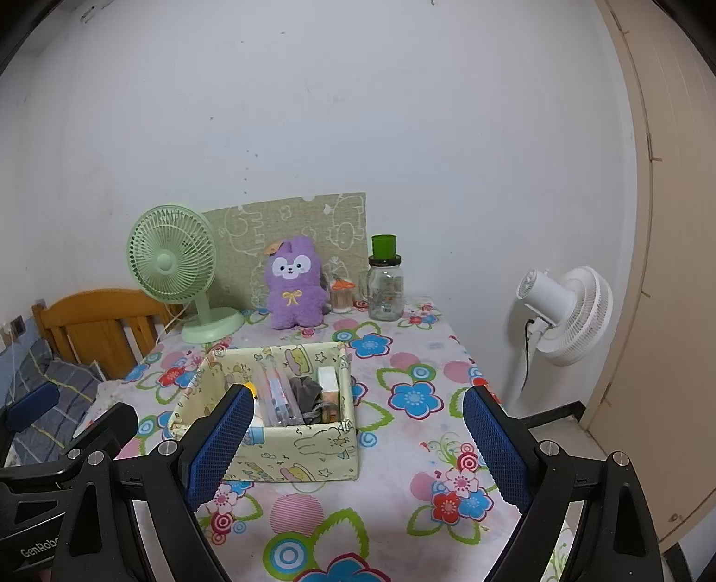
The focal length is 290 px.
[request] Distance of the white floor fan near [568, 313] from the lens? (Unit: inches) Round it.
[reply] 23 in
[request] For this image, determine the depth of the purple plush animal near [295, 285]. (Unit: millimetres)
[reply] 627 mm
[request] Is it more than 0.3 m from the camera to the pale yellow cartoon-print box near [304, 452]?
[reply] No
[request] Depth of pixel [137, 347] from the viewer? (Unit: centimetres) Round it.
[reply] 76 cm
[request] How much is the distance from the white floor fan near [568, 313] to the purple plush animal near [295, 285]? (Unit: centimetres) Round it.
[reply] 69 cm
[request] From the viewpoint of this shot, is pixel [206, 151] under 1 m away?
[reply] Yes
